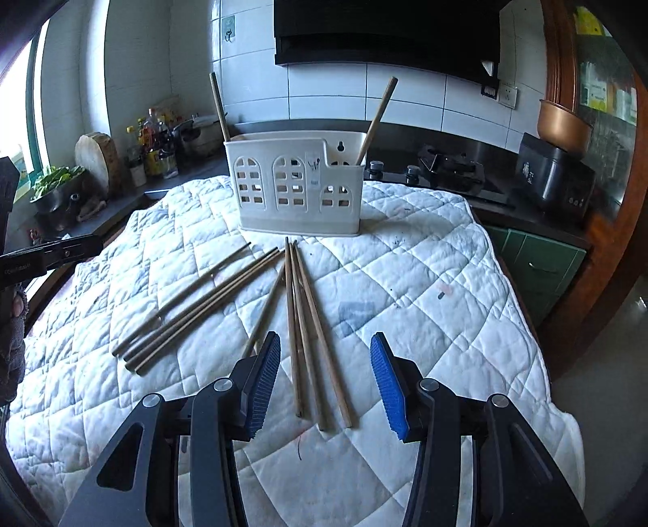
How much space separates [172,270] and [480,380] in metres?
0.39

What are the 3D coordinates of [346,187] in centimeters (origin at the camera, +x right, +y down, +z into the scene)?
(3.1, -11.6, 31.4)

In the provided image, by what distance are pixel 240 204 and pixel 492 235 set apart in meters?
0.62

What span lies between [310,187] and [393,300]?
179mm

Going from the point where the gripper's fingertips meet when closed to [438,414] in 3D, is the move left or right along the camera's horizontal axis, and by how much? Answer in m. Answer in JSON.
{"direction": "right", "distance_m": 0.034}

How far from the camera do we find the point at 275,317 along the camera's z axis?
24.8 cm

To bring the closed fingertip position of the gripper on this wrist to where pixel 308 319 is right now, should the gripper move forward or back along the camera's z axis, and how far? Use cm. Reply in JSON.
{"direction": "forward", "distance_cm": 11.8}

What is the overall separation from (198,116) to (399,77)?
0.89 meters

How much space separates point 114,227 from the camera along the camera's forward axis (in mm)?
573

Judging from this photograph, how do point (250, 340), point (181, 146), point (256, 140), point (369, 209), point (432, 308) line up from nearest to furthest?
1. point (250, 340)
2. point (432, 308)
3. point (256, 140)
4. point (369, 209)
5. point (181, 146)

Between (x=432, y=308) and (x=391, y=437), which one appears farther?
(x=432, y=308)

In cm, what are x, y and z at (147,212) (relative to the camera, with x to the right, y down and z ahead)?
(-38.8, -14.1, 44.1)

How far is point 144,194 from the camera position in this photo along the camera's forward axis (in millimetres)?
671

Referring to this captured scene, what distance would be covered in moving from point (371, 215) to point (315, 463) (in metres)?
0.37

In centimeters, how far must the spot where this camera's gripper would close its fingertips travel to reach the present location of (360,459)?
10.1

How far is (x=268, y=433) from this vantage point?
160 mm

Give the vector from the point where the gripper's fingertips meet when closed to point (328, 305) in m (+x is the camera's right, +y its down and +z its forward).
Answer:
(0.005, -0.006, 0.132)

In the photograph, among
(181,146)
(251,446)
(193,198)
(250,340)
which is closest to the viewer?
(251,446)

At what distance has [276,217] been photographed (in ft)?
1.16

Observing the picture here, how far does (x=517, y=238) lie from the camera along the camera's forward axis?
1.766 feet

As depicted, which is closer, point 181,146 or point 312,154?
point 312,154

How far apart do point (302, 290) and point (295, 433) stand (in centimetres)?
15.5

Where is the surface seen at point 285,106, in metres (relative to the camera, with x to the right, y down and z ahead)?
(-0.162, -0.738, 0.902)

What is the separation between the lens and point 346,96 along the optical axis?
83.6cm

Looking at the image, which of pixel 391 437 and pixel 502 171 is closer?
pixel 391 437

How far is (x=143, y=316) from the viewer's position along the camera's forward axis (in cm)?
24.0

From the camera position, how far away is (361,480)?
131 millimetres
